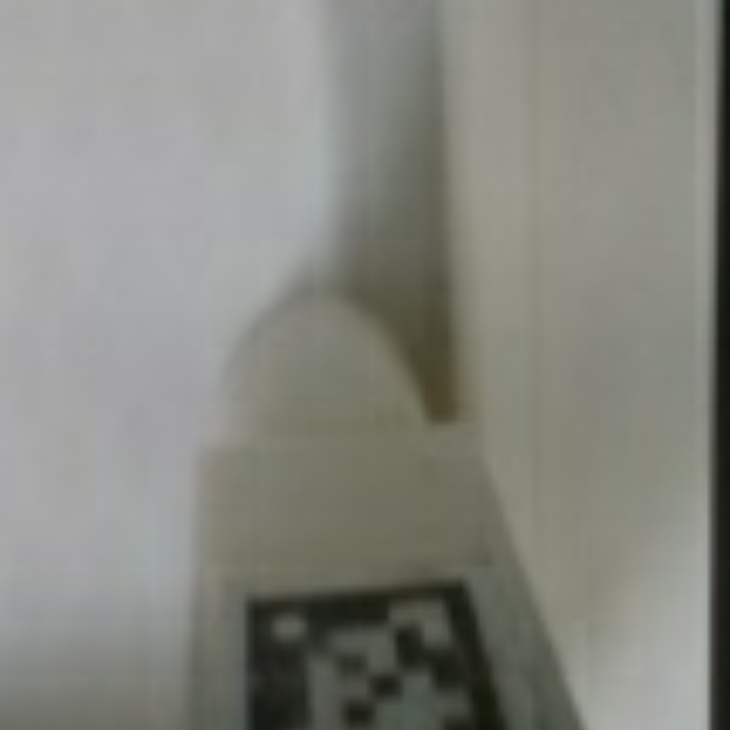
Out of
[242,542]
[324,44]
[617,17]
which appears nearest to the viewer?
[242,542]

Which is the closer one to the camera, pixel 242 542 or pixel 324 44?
pixel 242 542

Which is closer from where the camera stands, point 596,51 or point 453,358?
point 596,51

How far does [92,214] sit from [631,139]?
0.069 m

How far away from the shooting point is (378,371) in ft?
0.467

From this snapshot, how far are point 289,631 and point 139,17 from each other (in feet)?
0.235

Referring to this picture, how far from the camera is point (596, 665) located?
0.432ft

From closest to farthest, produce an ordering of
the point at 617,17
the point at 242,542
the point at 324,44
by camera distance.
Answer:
the point at 242,542 → the point at 617,17 → the point at 324,44

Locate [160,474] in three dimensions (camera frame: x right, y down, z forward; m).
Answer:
(-0.029, 0.009, 0.149)

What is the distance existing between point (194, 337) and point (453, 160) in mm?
38

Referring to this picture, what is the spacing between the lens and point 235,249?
145 millimetres

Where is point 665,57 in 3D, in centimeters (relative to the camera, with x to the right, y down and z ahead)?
(3.3, -1.9, 12.1)

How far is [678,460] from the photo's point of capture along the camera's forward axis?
0.128 m

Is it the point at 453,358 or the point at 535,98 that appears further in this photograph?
the point at 453,358

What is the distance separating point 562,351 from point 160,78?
0.183ft

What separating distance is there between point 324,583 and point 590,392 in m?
0.050

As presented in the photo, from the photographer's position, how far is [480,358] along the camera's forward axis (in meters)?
0.124

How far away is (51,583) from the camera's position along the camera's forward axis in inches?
5.91

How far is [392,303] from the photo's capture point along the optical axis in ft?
0.488

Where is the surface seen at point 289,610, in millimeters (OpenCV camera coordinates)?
(-6, 11, 84)

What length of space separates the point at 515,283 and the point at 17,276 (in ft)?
0.219

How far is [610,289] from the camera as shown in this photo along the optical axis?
124 mm

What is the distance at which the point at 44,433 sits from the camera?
147 mm
